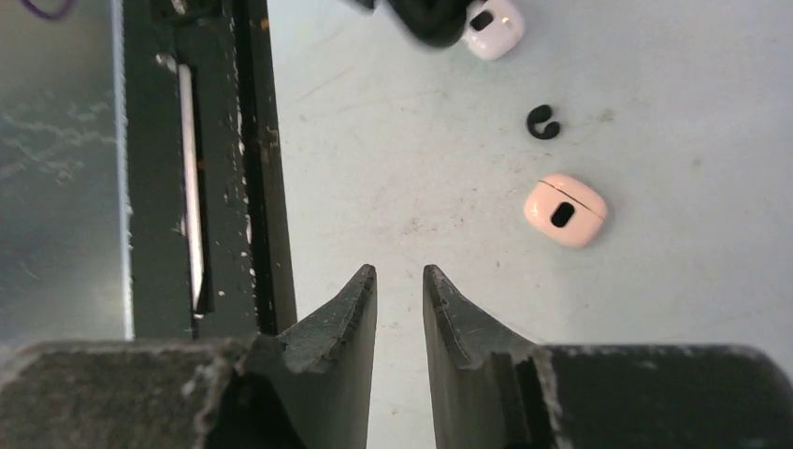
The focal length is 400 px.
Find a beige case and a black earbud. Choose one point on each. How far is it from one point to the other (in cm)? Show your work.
Beige case: at (557, 189), depth ≈ 28.5 cm
Black earbud: at (540, 114), depth ≈ 30.6 cm
Offset in the image plane ≈ 5.9 cm
Depth offset = 30.6 − 28.5 = 2.1 cm
Straight-line distance = √(offset in the image plane² + depth offset²) = √(5.9² + 2.1²) = 6.3 cm
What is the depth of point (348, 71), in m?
0.350
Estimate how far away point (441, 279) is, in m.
0.125
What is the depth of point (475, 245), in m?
0.313
